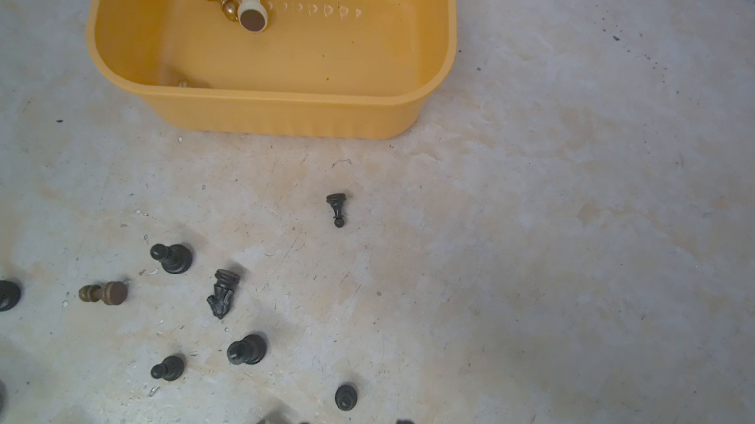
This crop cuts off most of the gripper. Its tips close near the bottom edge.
Input: Where does the bright yellow rounded plastic tub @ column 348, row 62 sit relative to the end effector, in its frame, along all three axes, in cm? Roughly is fine. Leave out the unit. Count right and up and forward as positive.
Output: (-1, +9, +26)
Input: how far do the fingers have to go forward to get to the tiny black pawn @ column 246, row 352
In cm, please. Roughly is fine. Leave out the unit.
Output: 9
Input: Figure out whether the tiny black pawn @ column 246, row 352 lies left or right of the hand.
Output: left
